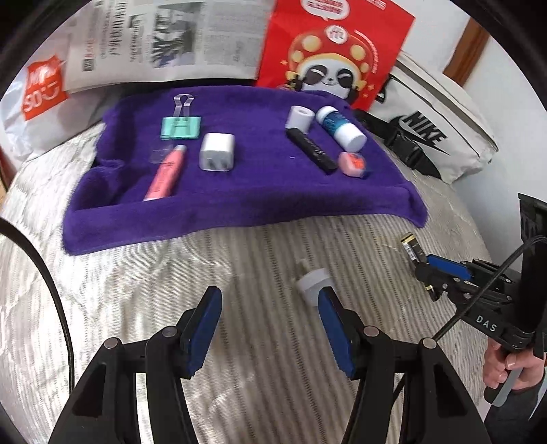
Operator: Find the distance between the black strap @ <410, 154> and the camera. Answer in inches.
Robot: Its depth is about 11.4 inches.
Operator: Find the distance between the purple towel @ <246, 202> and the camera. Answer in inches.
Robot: Its depth is about 5.6 inches.
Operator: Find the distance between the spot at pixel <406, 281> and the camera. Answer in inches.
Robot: Its depth is about 7.0 inches.
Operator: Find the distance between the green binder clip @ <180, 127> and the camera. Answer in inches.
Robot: Its depth is about 7.7 inches.
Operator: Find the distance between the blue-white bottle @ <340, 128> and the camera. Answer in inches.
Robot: Its depth is about 9.5 inches.
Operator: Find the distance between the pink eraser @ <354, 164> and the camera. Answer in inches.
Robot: Its depth is about 8.5 inches.
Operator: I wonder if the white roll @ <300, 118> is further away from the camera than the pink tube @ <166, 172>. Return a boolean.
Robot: True
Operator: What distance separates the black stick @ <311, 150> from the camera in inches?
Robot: The black stick @ <311, 150> sits about 8.7 inches away.
